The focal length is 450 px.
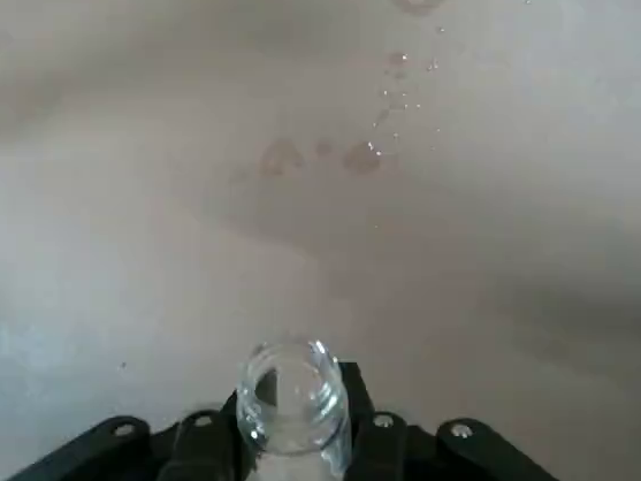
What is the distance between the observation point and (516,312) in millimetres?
266

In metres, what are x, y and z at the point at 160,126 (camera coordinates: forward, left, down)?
(0.317, 0.113, -0.081)

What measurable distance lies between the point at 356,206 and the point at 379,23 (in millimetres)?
127

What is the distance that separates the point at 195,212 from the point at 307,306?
0.100m

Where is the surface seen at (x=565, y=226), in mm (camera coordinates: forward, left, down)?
(267, -149, -9)

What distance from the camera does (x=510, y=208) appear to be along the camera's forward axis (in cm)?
27.3

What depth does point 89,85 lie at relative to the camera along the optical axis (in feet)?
1.081

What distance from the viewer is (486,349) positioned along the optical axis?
0.266 m

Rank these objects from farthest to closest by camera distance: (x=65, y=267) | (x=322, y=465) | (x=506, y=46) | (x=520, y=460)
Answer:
(x=65, y=267) > (x=506, y=46) > (x=322, y=465) > (x=520, y=460)

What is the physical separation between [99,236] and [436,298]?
23.3 centimetres

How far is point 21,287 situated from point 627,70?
0.430 m

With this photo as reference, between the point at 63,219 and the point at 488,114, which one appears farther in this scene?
the point at 63,219

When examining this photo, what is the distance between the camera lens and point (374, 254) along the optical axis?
11.14 inches

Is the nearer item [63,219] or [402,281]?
[402,281]

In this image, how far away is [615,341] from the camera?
10.05 inches

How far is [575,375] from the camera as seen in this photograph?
0.257 meters

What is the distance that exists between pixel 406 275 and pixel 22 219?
27.6 centimetres

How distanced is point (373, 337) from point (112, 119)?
24.0 cm

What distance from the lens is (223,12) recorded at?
12.56 inches

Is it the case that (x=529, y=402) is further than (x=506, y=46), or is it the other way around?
(x=506, y=46)

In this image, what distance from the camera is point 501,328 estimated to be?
26.6 centimetres

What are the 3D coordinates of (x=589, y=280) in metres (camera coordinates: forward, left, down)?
(0.261, -0.161, 0.024)

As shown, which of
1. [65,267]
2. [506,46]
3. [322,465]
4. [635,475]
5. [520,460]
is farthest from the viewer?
[65,267]
